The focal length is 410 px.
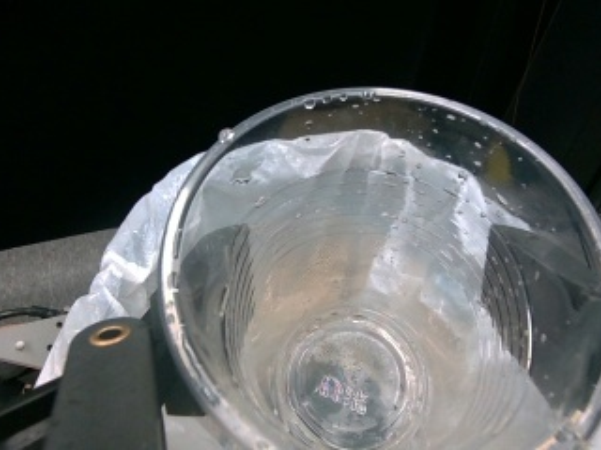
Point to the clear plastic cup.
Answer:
[385,289]

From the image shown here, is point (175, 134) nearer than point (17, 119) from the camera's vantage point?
No

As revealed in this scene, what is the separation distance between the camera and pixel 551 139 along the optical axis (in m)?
1.42

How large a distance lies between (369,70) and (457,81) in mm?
368

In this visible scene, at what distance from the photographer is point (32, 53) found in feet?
3.02

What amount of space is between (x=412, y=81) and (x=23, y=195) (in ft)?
4.25

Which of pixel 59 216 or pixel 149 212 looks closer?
pixel 149 212

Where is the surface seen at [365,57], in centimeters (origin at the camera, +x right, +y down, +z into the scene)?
(21.8, -56.1, 134.5)

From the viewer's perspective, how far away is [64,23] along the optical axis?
912 millimetres

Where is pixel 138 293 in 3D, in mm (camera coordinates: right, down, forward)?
(-73, 31, 190)

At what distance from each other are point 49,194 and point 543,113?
1.57 m

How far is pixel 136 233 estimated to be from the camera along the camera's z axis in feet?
0.70

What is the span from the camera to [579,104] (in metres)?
1.29

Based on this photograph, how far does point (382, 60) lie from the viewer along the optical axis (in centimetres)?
138.6

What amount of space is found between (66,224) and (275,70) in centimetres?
74.5

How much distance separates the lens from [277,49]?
1181 millimetres

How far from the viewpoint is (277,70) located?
3.998 feet
